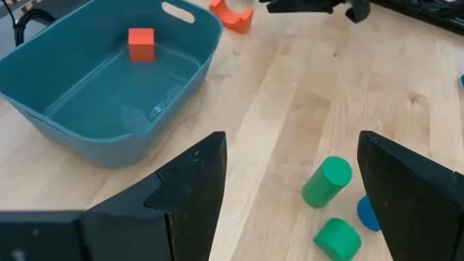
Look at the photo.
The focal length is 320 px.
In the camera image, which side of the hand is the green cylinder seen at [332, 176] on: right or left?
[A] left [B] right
B
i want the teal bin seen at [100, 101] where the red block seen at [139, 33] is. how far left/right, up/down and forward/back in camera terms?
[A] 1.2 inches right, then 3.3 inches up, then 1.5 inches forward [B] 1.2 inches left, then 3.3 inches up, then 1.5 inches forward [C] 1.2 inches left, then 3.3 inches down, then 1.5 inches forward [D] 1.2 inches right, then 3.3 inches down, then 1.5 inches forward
A
